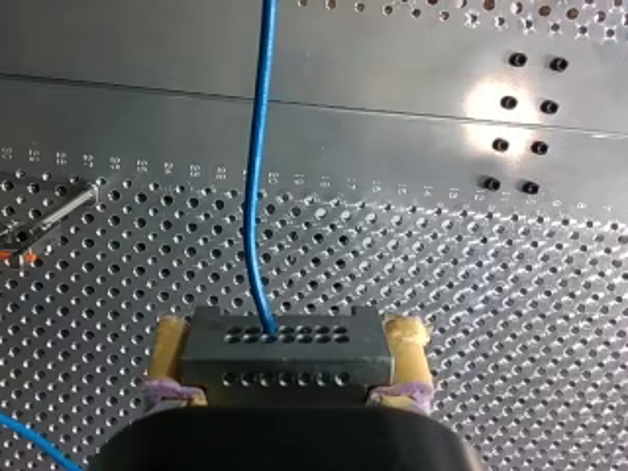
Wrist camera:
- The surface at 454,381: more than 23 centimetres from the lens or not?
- Yep
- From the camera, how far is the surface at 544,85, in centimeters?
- Approx. 44.5 centimetres
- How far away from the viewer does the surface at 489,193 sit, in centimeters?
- Approx. 46.5 centimetres
